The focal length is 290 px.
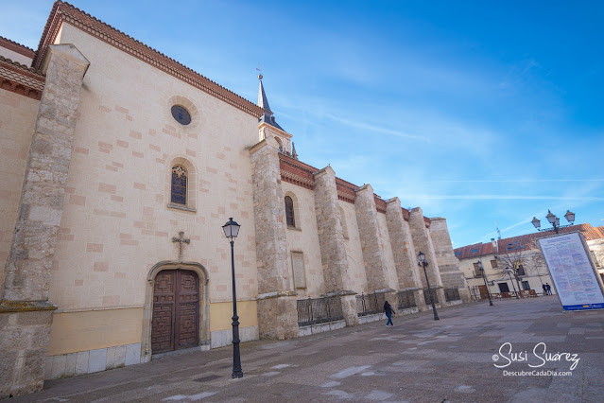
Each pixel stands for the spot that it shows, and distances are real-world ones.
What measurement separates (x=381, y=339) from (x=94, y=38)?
15.0m

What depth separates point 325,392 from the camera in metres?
4.63

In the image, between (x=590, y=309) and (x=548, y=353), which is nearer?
(x=548, y=353)

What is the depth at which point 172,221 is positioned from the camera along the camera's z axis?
1110 centimetres

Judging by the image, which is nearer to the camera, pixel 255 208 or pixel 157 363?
pixel 157 363

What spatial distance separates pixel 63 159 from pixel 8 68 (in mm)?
3778

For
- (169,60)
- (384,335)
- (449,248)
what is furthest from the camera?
(449,248)

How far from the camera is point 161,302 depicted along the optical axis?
1026 cm

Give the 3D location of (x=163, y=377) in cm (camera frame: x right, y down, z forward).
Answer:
(-329, 417, 686)

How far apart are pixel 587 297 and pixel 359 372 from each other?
12.1m

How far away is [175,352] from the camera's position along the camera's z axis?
1006cm

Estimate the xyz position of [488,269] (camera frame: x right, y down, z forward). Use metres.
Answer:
(28.89, 10.48, 44.97)

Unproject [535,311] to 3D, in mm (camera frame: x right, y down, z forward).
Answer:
(11100, 5236, 13781)

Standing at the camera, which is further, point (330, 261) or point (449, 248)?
point (449, 248)

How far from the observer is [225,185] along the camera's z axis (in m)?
13.5

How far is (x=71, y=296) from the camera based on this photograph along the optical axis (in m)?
8.23

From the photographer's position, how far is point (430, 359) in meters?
6.19

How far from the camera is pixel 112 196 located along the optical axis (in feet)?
32.0

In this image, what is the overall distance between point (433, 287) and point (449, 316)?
10.6 meters

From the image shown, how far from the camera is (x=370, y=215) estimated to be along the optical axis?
2136 cm

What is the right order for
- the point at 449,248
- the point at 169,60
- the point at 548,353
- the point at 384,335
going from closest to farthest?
the point at 548,353
the point at 384,335
the point at 169,60
the point at 449,248

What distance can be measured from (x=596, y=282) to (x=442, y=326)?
6.36 m

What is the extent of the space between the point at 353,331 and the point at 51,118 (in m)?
13.3
